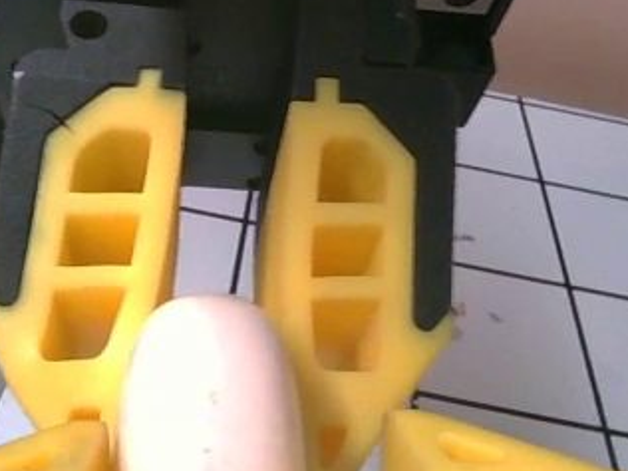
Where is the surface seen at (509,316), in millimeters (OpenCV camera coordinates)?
(111, 46, 470)

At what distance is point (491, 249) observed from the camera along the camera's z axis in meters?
0.510

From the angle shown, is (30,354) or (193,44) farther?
(193,44)

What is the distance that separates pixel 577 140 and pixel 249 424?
0.582m

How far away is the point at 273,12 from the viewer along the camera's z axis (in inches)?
5.16

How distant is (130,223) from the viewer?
0.112 m

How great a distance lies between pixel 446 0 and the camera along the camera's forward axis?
0.142 meters

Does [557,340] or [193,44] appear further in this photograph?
[557,340]

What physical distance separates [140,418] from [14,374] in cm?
3.0

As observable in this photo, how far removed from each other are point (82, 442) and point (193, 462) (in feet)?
0.039

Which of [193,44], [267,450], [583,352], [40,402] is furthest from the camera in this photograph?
[583,352]

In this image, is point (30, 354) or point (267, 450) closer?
point (267, 450)

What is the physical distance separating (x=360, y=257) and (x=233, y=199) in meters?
0.371

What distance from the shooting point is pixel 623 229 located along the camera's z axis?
55.3 centimetres

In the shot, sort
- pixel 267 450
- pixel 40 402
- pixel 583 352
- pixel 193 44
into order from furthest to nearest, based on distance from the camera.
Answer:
pixel 583 352
pixel 193 44
pixel 40 402
pixel 267 450

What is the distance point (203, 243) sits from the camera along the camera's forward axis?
45.6 cm

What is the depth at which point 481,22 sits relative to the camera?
0.482 ft

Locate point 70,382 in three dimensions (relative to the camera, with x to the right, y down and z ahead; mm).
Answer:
(-34, 20, 107)

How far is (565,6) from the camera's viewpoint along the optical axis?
674 millimetres

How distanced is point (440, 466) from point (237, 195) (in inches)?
16.56

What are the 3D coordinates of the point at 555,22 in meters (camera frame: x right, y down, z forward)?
(0.206, -0.183, 0.684)

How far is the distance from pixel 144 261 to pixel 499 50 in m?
0.643

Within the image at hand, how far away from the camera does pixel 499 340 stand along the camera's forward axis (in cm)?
45.6
